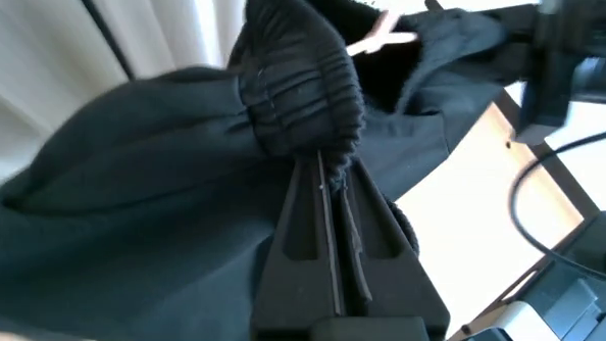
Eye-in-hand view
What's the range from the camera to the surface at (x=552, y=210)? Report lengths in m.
1.44 m

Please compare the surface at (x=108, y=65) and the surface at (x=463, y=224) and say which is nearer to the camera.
the surface at (x=108, y=65)

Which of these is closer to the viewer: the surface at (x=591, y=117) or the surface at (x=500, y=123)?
the surface at (x=591, y=117)

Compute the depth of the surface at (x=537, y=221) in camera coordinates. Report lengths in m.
1.41 m

